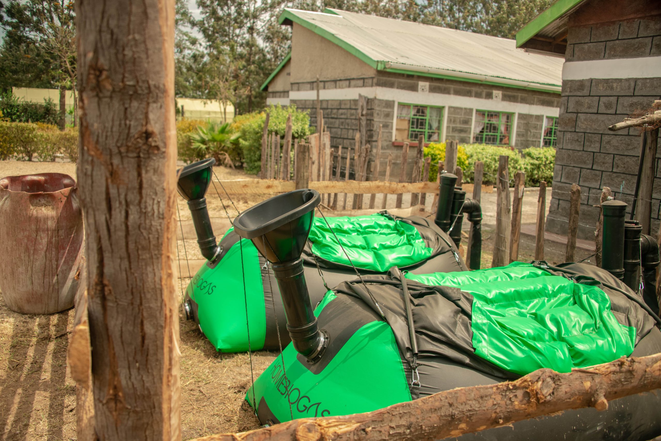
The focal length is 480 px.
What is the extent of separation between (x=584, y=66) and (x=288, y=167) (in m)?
5.59

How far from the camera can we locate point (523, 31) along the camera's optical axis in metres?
7.98

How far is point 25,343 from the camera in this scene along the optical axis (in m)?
4.07

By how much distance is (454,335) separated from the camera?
264 cm

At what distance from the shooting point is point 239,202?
1013cm

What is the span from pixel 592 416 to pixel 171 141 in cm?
253

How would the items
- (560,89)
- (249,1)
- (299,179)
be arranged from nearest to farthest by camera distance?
1. (299,179)
2. (560,89)
3. (249,1)

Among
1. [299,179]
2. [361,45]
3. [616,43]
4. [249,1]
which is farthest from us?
[249,1]

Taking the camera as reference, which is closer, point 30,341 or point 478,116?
point 30,341

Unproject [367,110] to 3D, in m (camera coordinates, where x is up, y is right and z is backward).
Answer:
(2.83, 0.94, -12.34)

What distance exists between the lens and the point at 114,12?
4.03ft

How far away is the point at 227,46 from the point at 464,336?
3071 cm

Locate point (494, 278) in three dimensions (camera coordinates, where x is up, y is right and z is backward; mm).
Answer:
(-425, 1212, -3535)

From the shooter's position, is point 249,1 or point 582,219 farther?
point 249,1

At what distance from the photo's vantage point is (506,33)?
123 ft

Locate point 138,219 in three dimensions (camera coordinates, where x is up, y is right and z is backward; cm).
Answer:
(0, -54, -136)

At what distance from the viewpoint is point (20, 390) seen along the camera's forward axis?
3.40 m

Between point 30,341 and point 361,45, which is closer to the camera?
point 30,341

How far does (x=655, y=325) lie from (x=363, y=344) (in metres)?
1.89

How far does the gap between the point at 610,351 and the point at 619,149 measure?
17.5 ft

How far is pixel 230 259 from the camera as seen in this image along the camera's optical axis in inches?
171

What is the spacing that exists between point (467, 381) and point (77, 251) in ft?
12.7

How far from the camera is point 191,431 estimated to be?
3.10m
